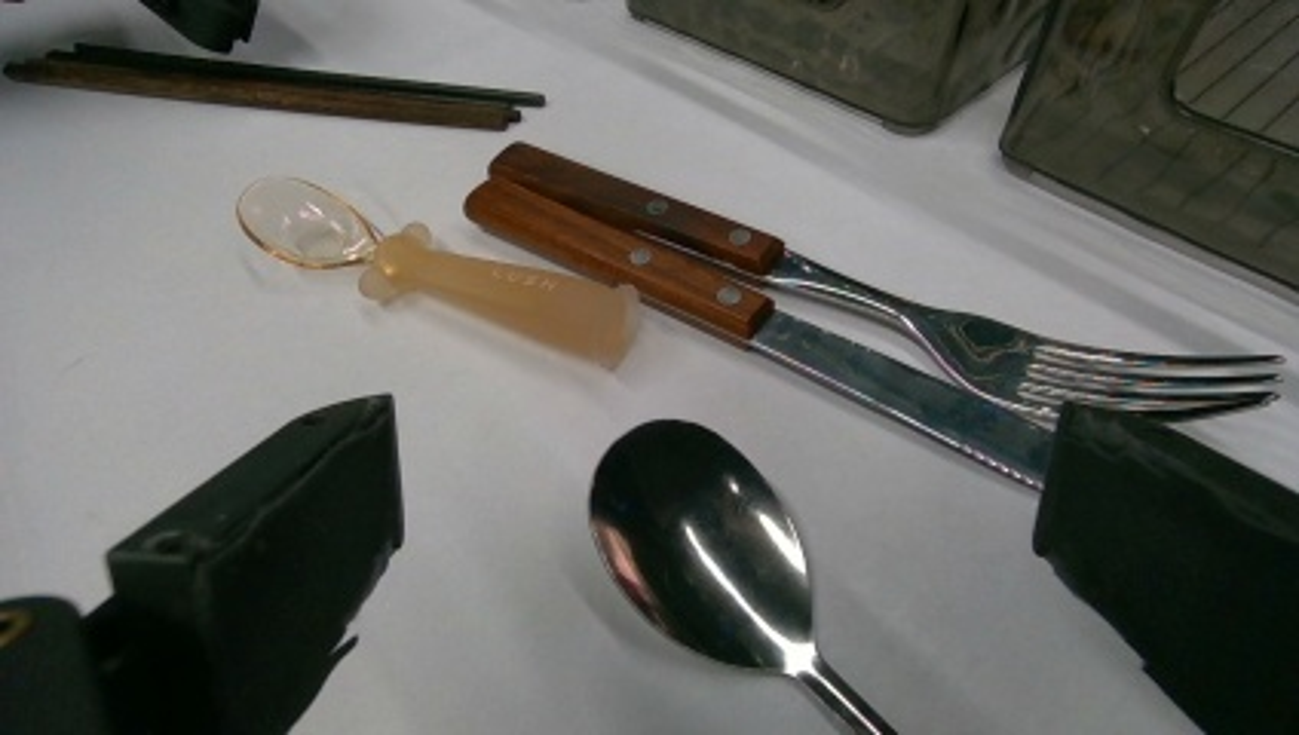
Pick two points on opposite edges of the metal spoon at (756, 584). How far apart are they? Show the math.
True size ≈ 3.0 cm
Edges: (681, 645), (805, 546)
Size in pixels = sqrt((805 - 681)^2 + (645 - 546)^2) = 159 px
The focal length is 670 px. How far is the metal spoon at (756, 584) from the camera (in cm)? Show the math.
Depth = focal length * true size / size in pixels = 670 * 3.0 / 159 = 12.6 cm
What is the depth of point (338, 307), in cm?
18.9
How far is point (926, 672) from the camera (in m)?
0.116
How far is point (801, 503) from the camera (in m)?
0.138
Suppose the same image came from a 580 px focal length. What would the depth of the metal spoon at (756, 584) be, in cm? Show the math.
Depth = focal length * true size / size in pixels = 580 * 3.0 / 159 = 10.9 cm
